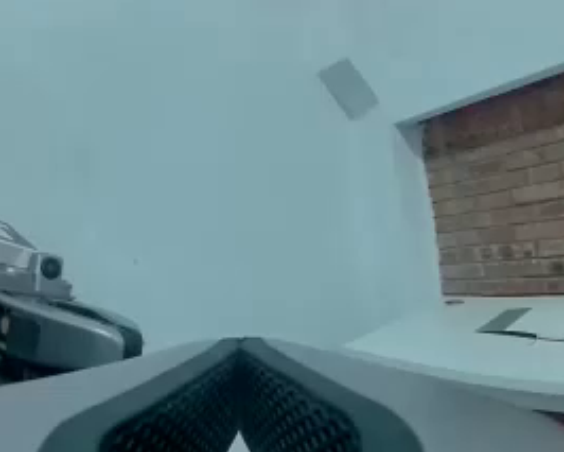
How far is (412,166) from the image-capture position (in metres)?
1.178

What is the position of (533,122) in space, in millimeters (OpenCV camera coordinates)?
(847, -322, 902)

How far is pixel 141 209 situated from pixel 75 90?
1.047 ft

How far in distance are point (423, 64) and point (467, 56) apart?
16.2 cm

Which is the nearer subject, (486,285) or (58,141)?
(58,141)

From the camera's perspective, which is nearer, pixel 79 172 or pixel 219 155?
pixel 79 172

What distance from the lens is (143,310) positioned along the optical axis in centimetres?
67.8

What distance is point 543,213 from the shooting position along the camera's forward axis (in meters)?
0.904

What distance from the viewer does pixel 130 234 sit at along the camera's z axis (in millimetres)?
674

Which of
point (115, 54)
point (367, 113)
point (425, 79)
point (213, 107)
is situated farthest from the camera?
point (367, 113)

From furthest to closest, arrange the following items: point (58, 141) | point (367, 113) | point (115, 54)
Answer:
point (367, 113) → point (115, 54) → point (58, 141)

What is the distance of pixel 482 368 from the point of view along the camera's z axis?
576mm

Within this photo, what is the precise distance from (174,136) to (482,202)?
1043 mm

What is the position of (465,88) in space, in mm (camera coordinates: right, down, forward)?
(610, -435, 927)

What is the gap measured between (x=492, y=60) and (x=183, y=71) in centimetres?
95.2

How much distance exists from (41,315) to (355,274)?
1071mm

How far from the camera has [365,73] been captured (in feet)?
3.574

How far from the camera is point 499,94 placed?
0.910 meters

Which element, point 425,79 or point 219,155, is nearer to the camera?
point 219,155

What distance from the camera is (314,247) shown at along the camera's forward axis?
1.031 metres

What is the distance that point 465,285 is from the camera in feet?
3.673

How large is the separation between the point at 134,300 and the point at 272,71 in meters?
0.817

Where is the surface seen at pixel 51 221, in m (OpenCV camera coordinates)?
(-0.473, 0.001, 0.568)
